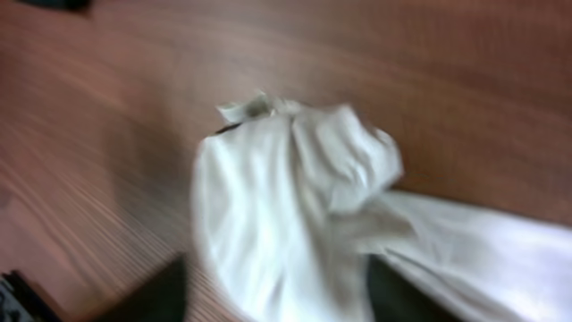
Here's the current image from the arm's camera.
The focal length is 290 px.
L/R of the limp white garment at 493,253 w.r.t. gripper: right
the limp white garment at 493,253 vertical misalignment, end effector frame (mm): down: 85
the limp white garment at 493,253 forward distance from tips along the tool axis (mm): 99
